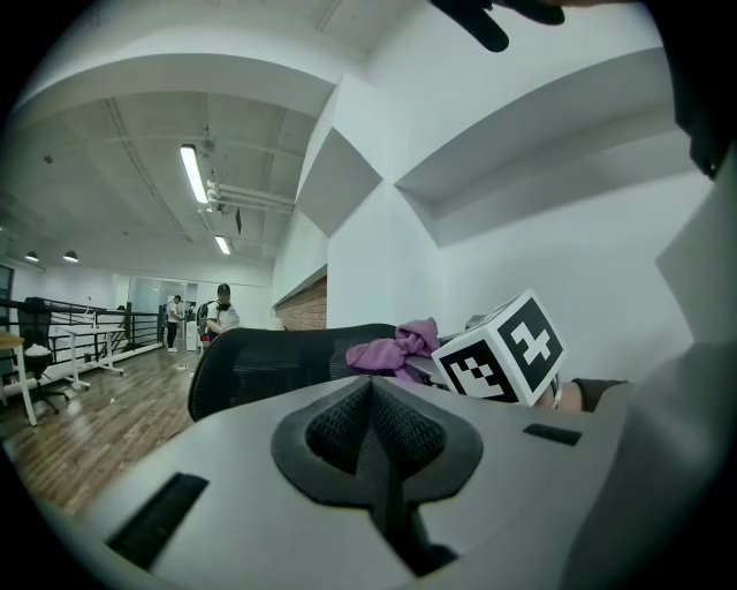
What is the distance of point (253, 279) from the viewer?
429.1cm

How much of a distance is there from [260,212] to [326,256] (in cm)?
295.6

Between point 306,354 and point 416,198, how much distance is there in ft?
1.61

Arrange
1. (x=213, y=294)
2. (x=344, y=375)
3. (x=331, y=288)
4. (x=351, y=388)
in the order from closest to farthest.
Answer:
(x=351, y=388) → (x=344, y=375) → (x=331, y=288) → (x=213, y=294)

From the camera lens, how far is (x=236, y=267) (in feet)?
13.38

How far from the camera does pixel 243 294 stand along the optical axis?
410.9 cm

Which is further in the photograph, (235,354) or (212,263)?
(212,263)

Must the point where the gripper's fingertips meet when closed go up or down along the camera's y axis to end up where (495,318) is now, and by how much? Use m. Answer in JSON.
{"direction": "up", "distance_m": 0.035}

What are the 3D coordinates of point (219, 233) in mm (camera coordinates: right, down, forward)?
(-3137, -1256, 2909)

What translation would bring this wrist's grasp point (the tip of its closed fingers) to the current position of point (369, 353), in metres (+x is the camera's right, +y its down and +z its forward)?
(-0.005, 0.041, 0.150)

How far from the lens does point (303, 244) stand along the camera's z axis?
5.002ft

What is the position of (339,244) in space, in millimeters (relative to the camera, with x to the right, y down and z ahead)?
(-110, -186, 658)

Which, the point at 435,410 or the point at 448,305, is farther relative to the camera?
the point at 448,305

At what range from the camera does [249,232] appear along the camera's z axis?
3.44 meters

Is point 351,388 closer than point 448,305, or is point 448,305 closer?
point 351,388

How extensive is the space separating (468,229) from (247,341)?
55.2 cm

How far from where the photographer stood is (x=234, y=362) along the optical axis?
19.5 cm

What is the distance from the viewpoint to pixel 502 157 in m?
0.29

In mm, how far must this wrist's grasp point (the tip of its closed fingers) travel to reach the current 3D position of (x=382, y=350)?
153

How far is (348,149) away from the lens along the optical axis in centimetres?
39.0

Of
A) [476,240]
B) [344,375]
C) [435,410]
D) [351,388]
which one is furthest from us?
[476,240]

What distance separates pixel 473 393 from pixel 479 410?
64 millimetres

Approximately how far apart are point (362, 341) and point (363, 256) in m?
0.27

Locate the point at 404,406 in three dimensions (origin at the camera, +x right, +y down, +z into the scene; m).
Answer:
(0.018, 0.056, 0.075)

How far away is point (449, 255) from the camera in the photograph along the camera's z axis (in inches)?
18.24

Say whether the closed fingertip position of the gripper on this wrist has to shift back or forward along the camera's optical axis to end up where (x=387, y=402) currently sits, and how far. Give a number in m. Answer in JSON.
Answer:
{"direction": "back", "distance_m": 0.024}

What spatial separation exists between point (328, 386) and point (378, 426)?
40 millimetres
